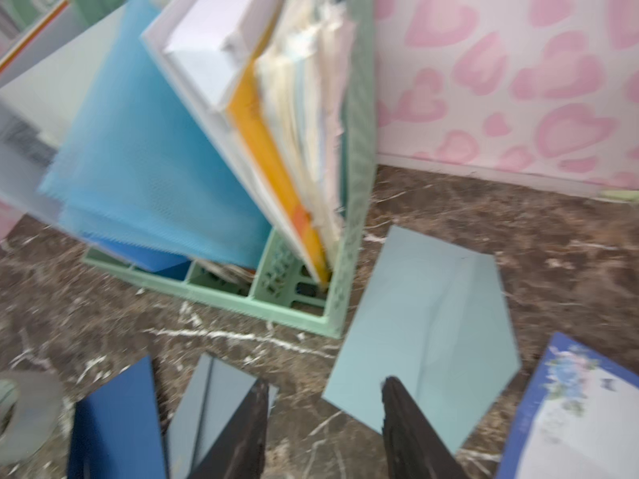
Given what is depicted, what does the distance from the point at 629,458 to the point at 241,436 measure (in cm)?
36.0

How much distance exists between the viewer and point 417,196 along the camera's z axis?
1.254 feet

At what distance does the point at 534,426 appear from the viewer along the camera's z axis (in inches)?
9.90

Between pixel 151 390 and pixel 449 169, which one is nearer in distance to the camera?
pixel 151 390

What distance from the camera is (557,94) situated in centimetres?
29.3

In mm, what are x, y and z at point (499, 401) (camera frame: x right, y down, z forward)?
(183, 153, 267)

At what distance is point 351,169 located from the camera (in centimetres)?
26.5

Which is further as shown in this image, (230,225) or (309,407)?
(309,407)

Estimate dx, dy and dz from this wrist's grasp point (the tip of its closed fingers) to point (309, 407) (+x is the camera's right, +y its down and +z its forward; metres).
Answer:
(-0.013, 0.124, 0.204)

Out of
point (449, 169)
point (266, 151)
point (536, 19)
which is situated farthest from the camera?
point (449, 169)

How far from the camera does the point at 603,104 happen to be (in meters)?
0.285

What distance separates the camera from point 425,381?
28.4 cm

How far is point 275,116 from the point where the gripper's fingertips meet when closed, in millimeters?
128

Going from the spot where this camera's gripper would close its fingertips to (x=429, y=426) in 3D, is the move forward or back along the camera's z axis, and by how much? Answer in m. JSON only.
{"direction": "back", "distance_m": 0.024}

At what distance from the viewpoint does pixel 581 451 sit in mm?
238

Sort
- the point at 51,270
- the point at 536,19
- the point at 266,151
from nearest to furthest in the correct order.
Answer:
the point at 266,151, the point at 536,19, the point at 51,270

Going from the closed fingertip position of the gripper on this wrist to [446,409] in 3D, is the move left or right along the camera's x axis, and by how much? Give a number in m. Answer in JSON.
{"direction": "right", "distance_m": 0.126}

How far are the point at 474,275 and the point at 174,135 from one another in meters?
0.337

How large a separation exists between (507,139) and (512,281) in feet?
0.582

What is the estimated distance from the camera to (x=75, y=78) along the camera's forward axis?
0.621 feet

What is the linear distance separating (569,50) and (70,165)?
0.425m

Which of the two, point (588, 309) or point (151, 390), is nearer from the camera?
point (588, 309)

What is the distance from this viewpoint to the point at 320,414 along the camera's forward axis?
294mm

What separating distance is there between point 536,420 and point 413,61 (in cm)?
37.9

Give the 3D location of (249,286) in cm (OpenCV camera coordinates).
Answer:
(-8.2, 5.1, 31.4)

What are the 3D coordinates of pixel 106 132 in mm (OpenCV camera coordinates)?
(-132, -62, 169)

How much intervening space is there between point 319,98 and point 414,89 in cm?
25.8
